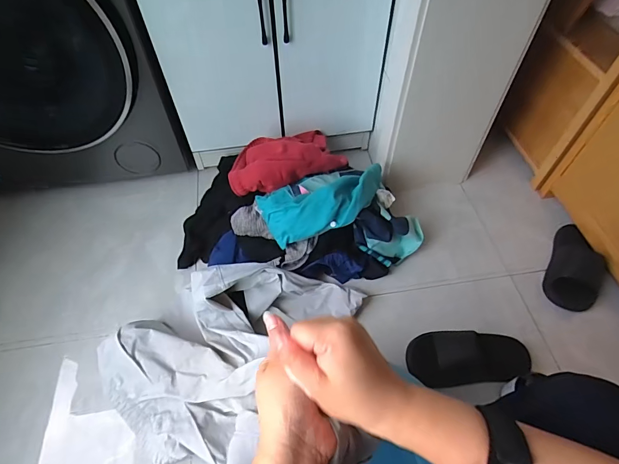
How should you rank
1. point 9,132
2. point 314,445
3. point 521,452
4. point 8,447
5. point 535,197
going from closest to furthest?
1. point 521,452
2. point 314,445
3. point 8,447
4. point 9,132
5. point 535,197

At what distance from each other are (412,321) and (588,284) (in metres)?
0.433

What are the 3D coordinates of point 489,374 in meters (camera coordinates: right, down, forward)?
(0.377, 0.299, 0.778)

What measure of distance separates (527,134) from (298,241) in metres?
0.796

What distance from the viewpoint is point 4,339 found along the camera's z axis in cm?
85.5

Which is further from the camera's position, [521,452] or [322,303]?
[322,303]

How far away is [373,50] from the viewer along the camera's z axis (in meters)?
1.050

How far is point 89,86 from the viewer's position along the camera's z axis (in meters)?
0.970

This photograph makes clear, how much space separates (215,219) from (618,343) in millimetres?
1023

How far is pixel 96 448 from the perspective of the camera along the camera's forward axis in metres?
0.751

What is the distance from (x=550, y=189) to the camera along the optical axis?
108.4 centimetres

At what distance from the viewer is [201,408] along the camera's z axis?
747 mm

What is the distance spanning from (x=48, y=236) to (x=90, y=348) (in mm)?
396

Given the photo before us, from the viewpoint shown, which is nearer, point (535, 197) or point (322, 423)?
point (322, 423)

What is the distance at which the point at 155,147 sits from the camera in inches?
42.72

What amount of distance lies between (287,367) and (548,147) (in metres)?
1.100

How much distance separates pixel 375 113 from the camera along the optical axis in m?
1.106

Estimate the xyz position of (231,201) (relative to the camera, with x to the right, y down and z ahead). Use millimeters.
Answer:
(-214, -84, 1024)

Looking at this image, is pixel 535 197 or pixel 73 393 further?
pixel 535 197

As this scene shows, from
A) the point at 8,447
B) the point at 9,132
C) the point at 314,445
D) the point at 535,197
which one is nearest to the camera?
the point at 314,445

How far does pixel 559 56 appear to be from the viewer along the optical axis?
3.156ft

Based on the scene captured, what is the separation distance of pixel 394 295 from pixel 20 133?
1.039 m

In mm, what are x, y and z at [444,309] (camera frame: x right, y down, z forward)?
(333, 192, 919)
